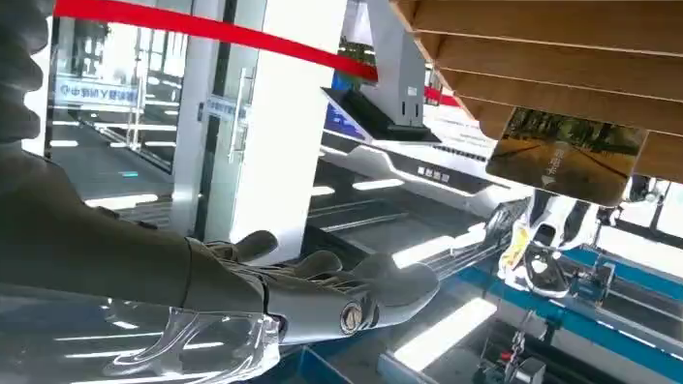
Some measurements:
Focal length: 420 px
camera-to-card @ <564, 154> distance (cm):
18
the card @ <564, 154> width (real) (cm):
3
